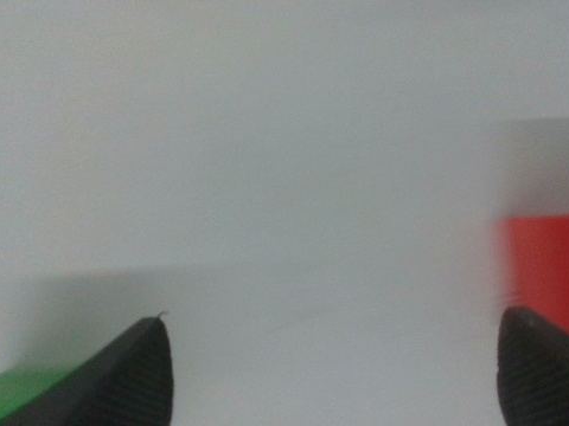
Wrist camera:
Estimate the distance between the camera and the surface at 82,324. (in inches) No need to be exact.
Roughly 10 inches

At what distance from the camera does the surface at 334,148 appear? (in inches) No need to be exact.
Roughly 10 inches

What's the camera depth reading for the surface at 117,52? (in inches) No need to be exact.
Roughly 10 inches

How much distance separates the camera from the surface at 29,53? (in inches) No need to be exact.
Roughly 10 inches

What's the depth of the surface at 324,205 in this frame? (in inches) No need to be exact.
Roughly 10 inches

Give the depth of the surface at 379,175 relative to the camera. (in inches) No need to be exact.
Roughly 10 inches

Give me the direct distance from the surface at 334,148 to the surface at 117,52. (in inches) No need to be exact.
Roughly 4 inches

